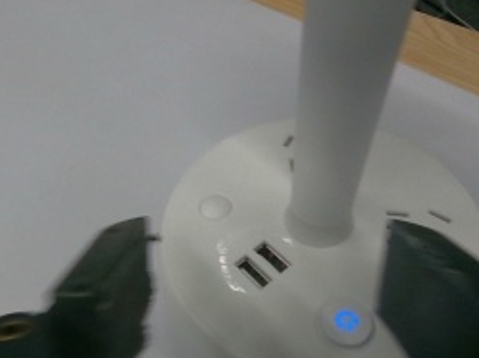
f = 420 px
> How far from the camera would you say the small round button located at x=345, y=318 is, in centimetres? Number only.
12.6
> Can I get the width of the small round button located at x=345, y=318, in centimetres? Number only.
1.5
